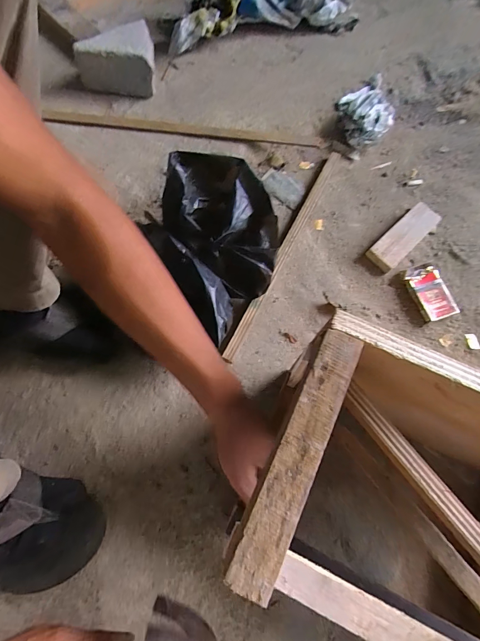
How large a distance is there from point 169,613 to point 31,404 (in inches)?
12.14

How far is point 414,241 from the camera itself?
0.579 meters

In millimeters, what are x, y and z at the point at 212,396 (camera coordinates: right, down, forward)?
(-27, 75, 333)

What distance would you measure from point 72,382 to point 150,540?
0.749 feet

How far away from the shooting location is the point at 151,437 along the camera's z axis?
0.453 m

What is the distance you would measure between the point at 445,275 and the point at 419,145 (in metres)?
0.295

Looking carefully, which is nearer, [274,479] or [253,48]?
[274,479]

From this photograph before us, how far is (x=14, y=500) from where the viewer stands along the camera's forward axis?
36.7 cm

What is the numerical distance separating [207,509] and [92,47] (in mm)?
742

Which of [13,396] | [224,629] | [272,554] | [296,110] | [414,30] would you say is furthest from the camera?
[414,30]

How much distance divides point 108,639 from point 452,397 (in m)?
0.387

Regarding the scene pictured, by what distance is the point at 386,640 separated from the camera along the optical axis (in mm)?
246

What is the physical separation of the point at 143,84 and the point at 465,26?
784mm

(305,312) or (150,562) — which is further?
(305,312)

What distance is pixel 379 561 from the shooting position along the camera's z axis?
0.408 meters

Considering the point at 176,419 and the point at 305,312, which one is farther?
the point at 305,312

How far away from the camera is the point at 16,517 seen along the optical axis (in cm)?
36.6

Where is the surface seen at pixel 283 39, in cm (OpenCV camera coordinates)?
(9.6, -62.3, 74.9)

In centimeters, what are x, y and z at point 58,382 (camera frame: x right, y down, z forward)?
(-25.3, 8.6, 46.8)

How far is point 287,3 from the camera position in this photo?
0.710 m

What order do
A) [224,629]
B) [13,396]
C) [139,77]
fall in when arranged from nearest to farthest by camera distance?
[224,629], [13,396], [139,77]

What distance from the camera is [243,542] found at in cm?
22.3

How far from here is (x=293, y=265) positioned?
1.845 feet
